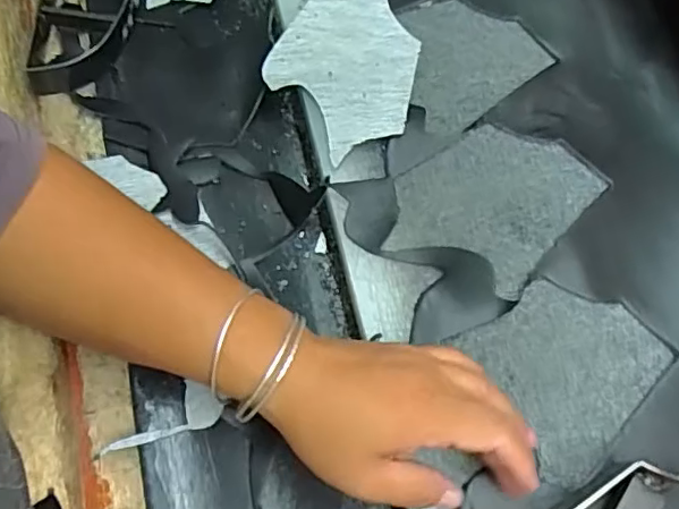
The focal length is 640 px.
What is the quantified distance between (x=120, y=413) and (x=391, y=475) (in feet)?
0.58

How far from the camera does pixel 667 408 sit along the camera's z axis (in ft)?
1.25

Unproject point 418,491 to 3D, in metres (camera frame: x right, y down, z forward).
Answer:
(0.040, 0.120, 0.334)

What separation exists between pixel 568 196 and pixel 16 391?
0.36 meters

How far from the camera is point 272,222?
0.45m

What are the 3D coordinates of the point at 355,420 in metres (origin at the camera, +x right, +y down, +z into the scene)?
(0.008, 0.082, 0.323)

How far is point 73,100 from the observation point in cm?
45.7

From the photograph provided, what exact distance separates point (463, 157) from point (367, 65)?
0.09 m

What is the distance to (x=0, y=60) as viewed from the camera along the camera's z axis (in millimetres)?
444

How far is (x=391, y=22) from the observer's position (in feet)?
1.50

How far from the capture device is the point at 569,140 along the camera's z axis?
0.43 metres

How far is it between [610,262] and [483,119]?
12.6cm

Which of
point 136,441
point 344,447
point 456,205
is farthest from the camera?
point 456,205

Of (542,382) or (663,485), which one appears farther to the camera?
(542,382)

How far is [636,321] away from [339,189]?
202 millimetres

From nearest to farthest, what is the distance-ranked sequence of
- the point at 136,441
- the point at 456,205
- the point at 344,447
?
the point at 344,447 → the point at 136,441 → the point at 456,205

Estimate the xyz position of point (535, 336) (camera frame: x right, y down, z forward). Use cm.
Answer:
(12.0, 4.9, 39.6)

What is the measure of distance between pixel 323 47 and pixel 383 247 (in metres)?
0.15

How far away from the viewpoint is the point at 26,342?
1.242 ft

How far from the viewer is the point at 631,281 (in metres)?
0.40

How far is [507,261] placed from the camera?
1.343 feet

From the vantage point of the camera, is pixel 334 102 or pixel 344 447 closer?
pixel 344 447

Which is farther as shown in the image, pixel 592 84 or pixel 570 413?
pixel 592 84
